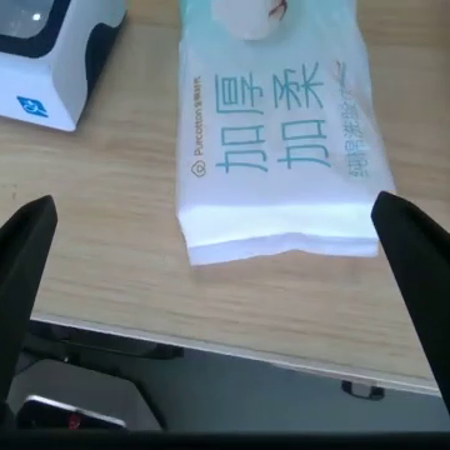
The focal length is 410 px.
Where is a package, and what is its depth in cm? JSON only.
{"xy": [284, 175], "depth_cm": 20.1}
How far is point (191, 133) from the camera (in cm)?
21.3
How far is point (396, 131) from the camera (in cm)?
28.4
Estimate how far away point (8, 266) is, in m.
0.091
